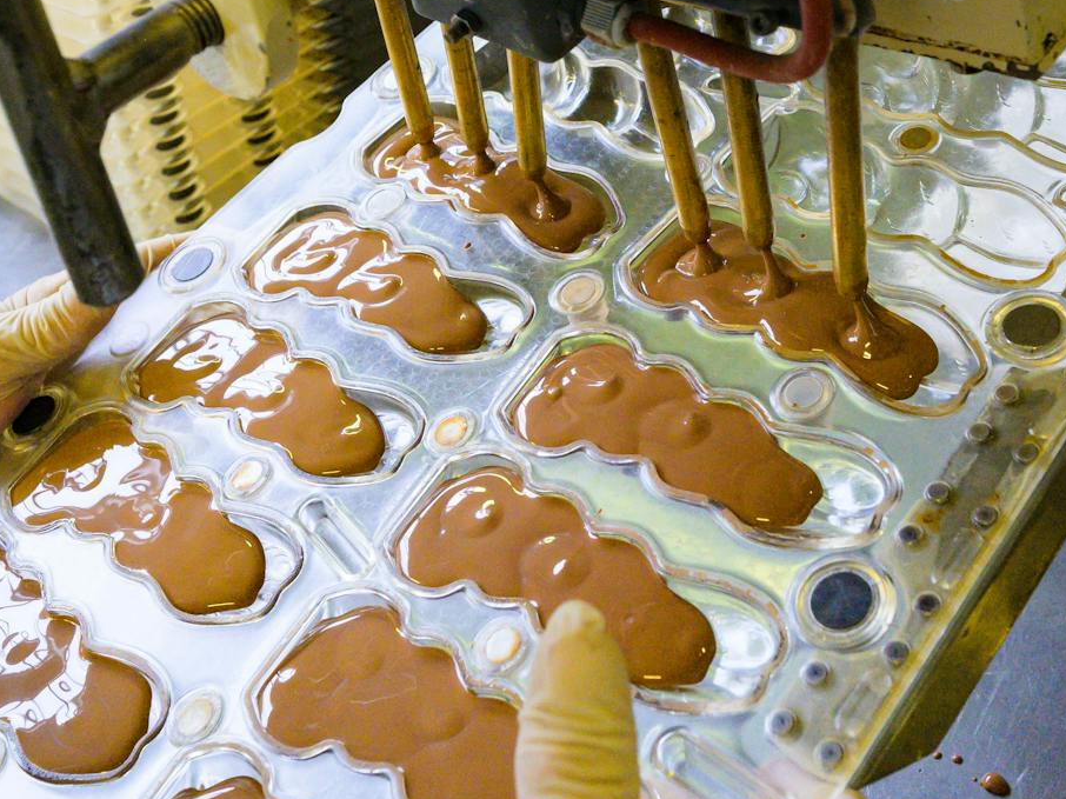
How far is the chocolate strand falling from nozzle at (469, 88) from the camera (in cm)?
53.6
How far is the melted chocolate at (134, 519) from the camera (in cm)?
48.5
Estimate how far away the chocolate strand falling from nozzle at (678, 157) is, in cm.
46.3
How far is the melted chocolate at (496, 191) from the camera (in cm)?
54.3
